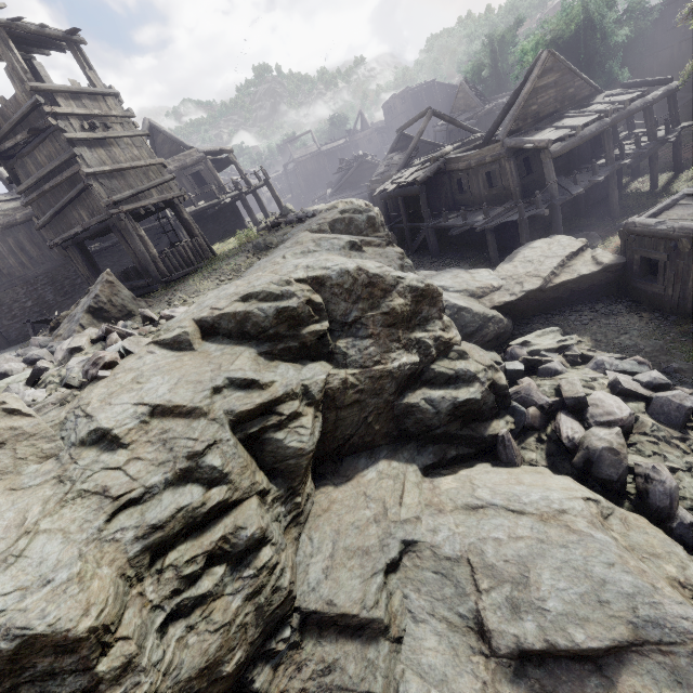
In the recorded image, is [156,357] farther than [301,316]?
No

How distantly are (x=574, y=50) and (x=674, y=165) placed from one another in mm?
14013

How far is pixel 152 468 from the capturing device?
4.72m

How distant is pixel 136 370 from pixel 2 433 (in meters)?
1.79

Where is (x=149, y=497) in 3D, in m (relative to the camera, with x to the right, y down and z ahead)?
(-2.59, 1.99, 4.56)

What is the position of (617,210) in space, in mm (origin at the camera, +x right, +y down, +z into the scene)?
(15069, -7550, 19250)

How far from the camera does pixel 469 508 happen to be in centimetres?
704

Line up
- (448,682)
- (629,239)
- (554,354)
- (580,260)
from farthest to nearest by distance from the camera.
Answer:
1. (580,260)
2. (629,239)
3. (554,354)
4. (448,682)

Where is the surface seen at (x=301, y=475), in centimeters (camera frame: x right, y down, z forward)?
(-80, 230, 617)

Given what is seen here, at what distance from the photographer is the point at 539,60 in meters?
18.0

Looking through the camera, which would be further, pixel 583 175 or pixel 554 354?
pixel 583 175

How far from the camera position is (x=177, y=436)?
5016 mm

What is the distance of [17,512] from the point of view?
12.9 feet

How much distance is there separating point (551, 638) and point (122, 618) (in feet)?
18.5

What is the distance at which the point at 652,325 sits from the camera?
38.4 ft

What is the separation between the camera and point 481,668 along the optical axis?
5.08m

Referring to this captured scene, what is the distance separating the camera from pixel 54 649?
3.37 meters

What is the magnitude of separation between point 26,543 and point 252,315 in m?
4.59

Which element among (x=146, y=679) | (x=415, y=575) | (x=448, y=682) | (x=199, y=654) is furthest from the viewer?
(x=415, y=575)

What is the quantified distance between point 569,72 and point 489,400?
825 inches

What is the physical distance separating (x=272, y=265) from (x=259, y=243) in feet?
13.2

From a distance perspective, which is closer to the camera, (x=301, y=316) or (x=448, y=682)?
(x=448, y=682)

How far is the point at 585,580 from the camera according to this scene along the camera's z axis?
529 centimetres
